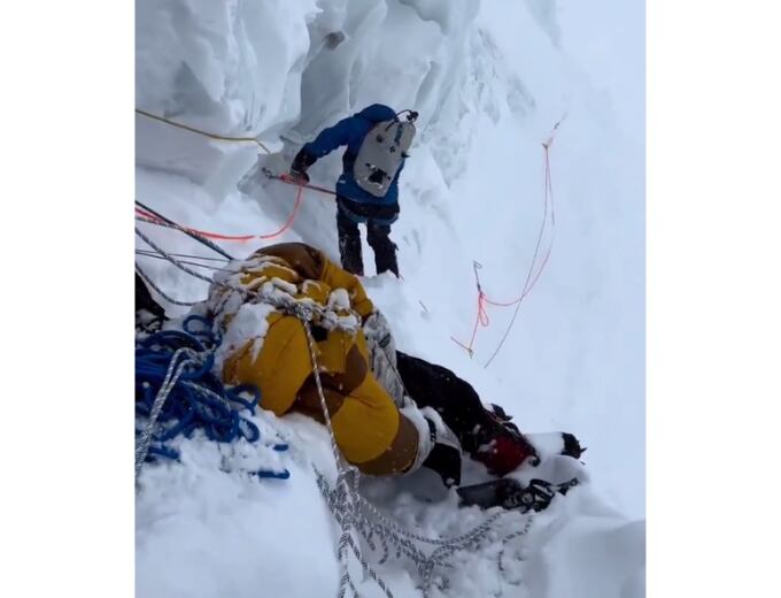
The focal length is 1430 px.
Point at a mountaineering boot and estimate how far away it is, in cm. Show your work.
Pixel: (513, 493)
Endpoints: (458, 496), (577, 484)
Size in pixels = √((577 - 458)² + (496 - 484)²) = 120 px
True size ≈ 33.0 cm
Distance from the camera = focal length × true size / size in pixels = 1430 × 33.0 / 120 = 393.2 cm
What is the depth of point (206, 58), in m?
3.750
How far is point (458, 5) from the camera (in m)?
4.510
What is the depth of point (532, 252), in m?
4.463
